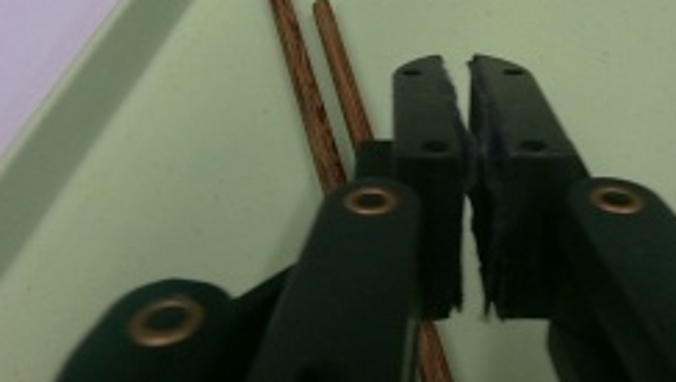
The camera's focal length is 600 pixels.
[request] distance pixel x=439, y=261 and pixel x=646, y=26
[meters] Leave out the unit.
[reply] 0.101
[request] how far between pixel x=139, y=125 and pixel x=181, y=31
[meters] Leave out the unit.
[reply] 0.026
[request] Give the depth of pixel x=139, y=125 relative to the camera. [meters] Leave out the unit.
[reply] 0.144
